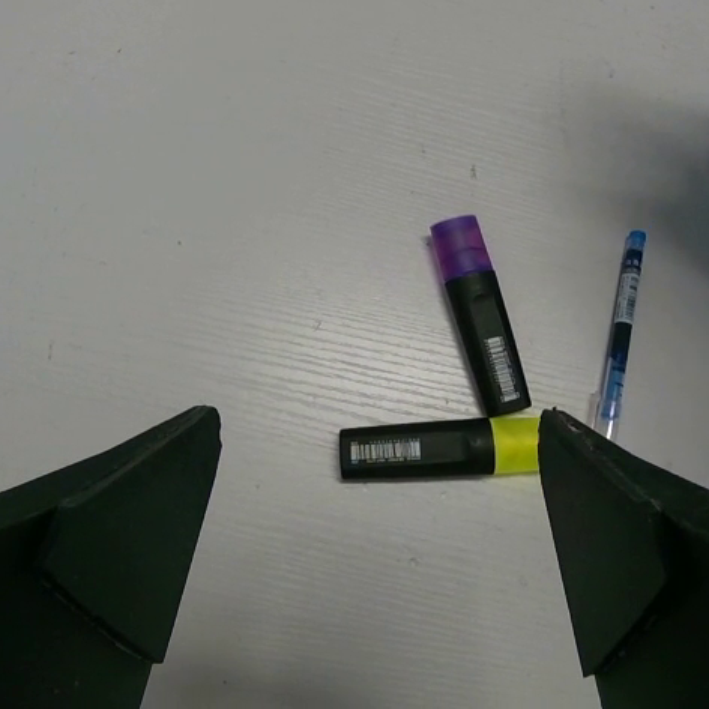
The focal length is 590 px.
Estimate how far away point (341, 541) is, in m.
0.274
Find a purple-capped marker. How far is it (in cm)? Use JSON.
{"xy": [470, 280], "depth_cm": 29.8}
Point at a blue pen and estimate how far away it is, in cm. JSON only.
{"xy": [613, 379], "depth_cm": 30.6}
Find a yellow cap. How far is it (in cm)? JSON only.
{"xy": [514, 434], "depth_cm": 28.1}
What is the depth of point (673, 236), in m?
0.341
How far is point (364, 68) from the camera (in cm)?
33.8
